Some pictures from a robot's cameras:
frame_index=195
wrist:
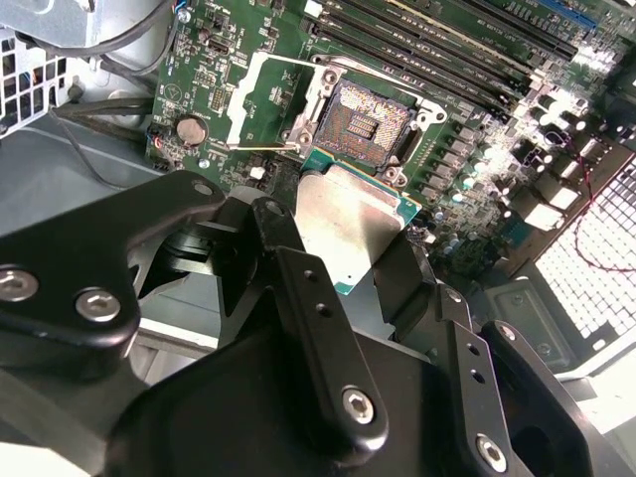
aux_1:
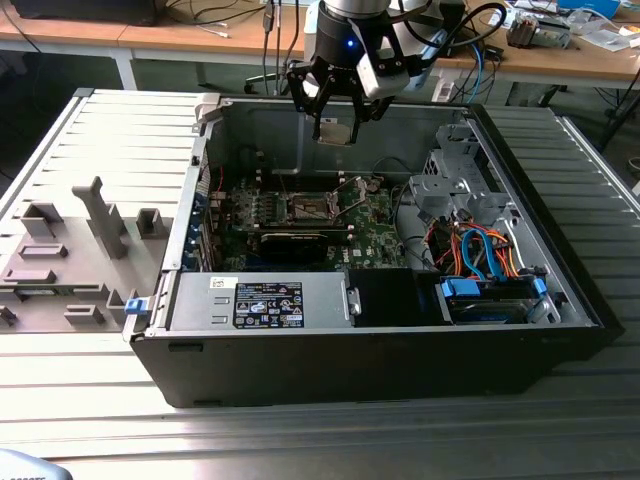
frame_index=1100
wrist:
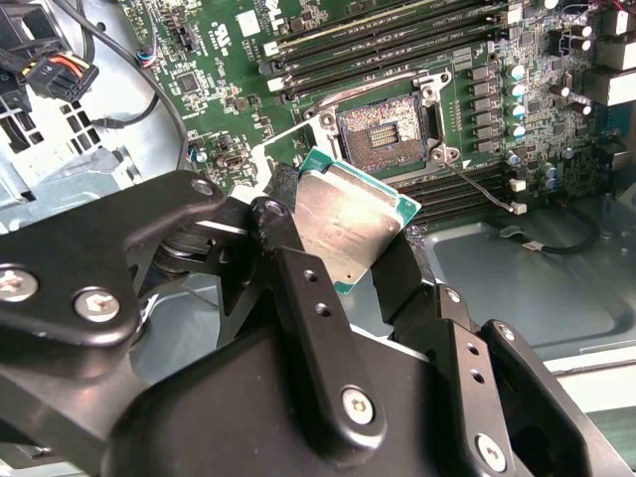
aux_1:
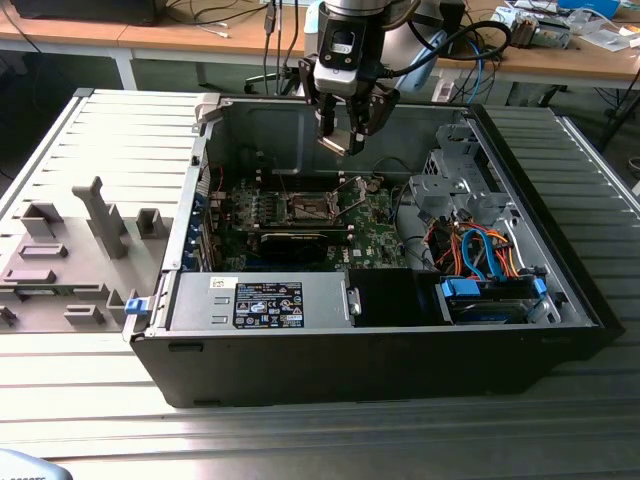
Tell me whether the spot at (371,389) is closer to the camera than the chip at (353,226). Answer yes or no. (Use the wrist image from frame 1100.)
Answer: yes
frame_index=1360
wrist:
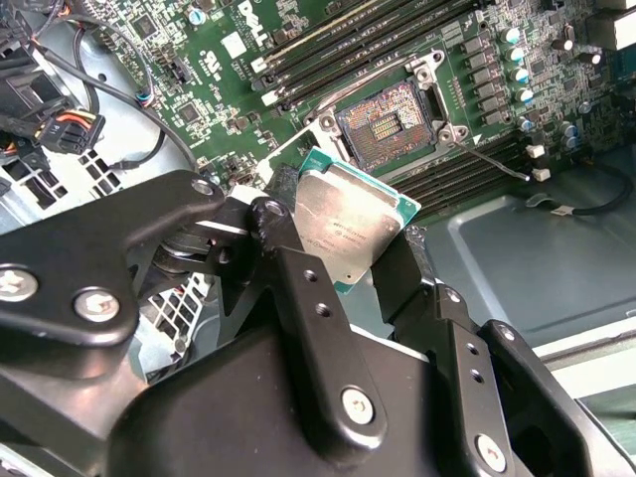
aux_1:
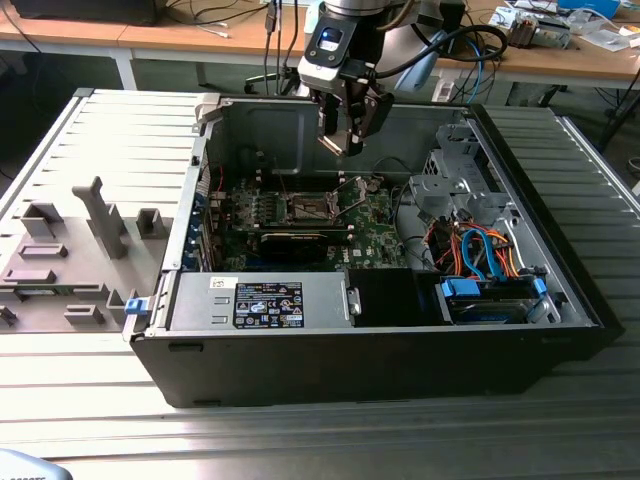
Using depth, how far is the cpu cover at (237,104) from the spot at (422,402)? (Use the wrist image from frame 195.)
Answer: roughly 24.6 cm
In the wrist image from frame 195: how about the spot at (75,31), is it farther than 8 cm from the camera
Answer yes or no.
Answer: yes
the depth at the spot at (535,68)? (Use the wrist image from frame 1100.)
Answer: roughly 25.8 cm
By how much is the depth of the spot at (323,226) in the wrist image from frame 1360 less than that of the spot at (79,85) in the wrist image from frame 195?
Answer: 13.9 cm
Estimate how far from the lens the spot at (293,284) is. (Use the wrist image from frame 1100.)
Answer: roughly 8.4 cm
